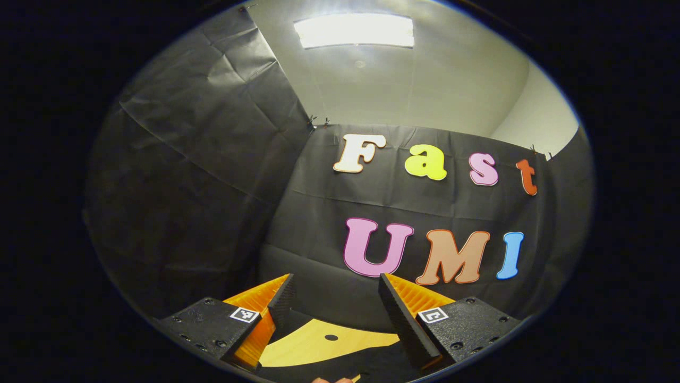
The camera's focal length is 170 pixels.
Report the depth value at the spot at pixel column 342, row 221. A rough figure will do. Answer: 78cm.
is the spot at pixel column 442, row 169 more distant from the lens than the spot at pixel column 372, row 292
Yes or no? Answer: Yes.
Is the spot at pixel column 458, row 127 located more distant from the camera compared to the spot at pixel column 374, row 303? Yes or no? Answer: Yes.
I want to know how far the spot at pixel column 314, row 319 is from the camera. A rough figure will do. Answer: 56cm.
What's the straight distance from the spot at pixel column 371, row 262 over to the spot at pixel column 374, row 303? A rough figure will do. Answer: 22cm.
does the camera sit more than 30cm from the spot at pixel column 371, row 262
Yes or no? Answer: Yes.
